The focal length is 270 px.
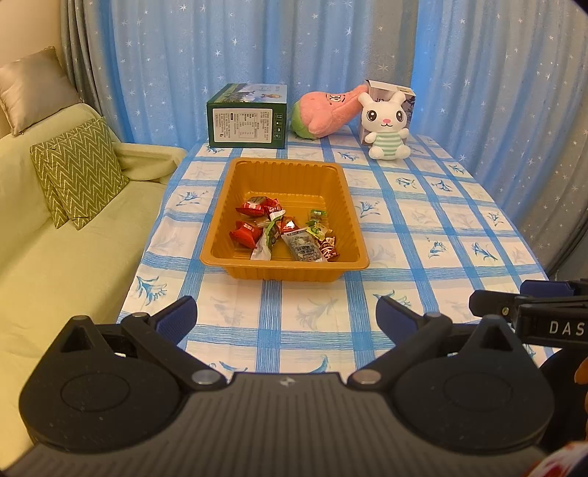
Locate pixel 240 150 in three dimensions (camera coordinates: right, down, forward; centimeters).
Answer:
(-11.8, -21.1, 68.2)

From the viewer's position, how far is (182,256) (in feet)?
1.356

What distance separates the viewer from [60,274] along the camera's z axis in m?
0.730

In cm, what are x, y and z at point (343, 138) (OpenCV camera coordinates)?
(17.0, -28.3, 78.2)

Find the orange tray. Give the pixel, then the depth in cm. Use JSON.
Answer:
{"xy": [348, 206], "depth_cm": 43.0}

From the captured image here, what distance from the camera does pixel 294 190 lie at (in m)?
0.547

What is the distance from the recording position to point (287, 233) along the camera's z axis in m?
0.437

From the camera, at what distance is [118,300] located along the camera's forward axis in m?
0.773

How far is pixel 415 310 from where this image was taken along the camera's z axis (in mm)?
357

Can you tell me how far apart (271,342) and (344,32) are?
97.6 cm

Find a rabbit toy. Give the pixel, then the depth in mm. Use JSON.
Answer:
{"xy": [385, 125], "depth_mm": 632}

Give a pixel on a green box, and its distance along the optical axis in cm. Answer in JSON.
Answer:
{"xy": [246, 117], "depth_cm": 64.0}

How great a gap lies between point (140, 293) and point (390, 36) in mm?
947

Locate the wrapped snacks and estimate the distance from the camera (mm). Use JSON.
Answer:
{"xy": [282, 229], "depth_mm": 447}

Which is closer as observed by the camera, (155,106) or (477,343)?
(477,343)

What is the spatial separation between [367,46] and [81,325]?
97.0 centimetres

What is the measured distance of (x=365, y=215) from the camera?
516mm

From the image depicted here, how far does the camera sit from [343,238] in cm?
41.3

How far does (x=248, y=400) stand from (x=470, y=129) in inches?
44.10

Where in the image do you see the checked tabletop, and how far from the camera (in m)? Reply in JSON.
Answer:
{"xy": [423, 219], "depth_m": 0.516}

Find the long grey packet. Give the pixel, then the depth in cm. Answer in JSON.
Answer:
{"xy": [303, 248], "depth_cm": 41.1}

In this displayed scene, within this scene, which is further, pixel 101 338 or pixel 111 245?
pixel 111 245

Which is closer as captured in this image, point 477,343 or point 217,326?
point 477,343
